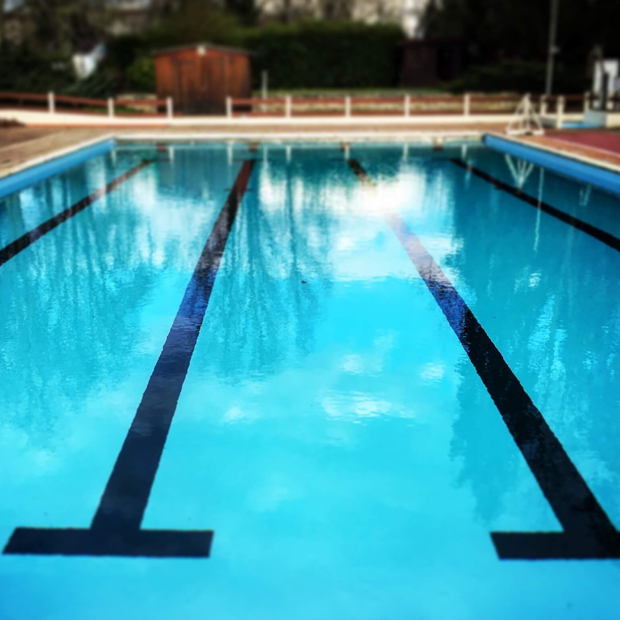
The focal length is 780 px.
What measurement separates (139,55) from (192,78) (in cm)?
580

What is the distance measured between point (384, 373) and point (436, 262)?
127 inches

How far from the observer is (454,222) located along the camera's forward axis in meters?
9.97

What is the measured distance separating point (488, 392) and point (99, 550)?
101 inches

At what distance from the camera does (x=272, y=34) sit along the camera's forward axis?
3393cm

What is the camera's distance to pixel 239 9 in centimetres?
3778

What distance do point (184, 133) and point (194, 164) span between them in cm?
546

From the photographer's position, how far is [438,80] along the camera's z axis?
38.5m

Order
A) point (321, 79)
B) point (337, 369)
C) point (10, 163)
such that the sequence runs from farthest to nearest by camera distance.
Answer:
point (321, 79), point (10, 163), point (337, 369)

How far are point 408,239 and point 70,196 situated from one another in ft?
18.4

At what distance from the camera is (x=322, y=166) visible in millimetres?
15312

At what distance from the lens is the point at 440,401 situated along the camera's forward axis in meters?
4.52

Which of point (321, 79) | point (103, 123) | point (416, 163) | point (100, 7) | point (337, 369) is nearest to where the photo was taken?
point (337, 369)

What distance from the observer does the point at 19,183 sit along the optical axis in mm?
12494

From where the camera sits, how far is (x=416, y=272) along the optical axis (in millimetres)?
7550

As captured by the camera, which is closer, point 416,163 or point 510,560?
point 510,560

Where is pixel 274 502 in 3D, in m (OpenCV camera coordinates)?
(-0.16, 0.85, 3.42)

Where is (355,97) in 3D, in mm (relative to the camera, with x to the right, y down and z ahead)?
(1563, -7309, 27554)

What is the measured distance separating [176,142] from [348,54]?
1782 centimetres

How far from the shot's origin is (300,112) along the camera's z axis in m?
26.4

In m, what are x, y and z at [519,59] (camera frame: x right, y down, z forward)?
(9.01, -10.78, 34.92)

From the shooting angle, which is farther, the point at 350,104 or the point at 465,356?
the point at 350,104
